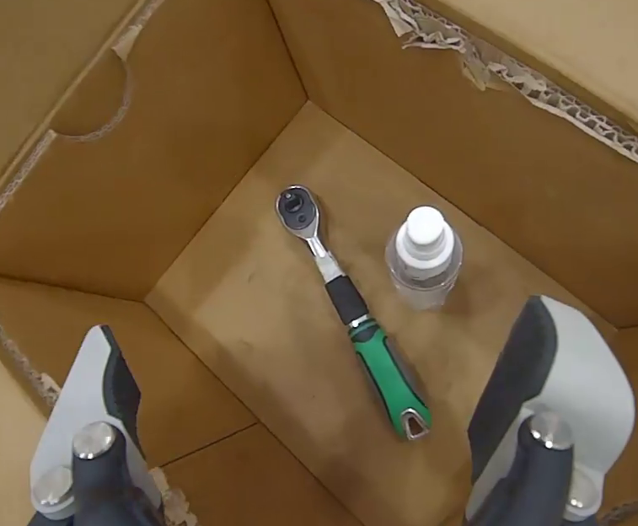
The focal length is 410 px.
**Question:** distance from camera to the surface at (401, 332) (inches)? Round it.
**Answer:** approx. 12 inches

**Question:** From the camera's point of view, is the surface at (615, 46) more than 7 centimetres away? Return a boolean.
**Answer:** true

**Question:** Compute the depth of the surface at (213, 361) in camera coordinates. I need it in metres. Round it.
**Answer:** approx. 0.33 metres

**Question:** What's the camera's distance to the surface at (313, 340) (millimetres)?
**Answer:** approx. 309 millimetres

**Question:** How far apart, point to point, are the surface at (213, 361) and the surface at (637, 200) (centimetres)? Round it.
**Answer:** approx. 29 centimetres

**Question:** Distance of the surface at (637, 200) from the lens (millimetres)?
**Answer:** approx. 158 millimetres

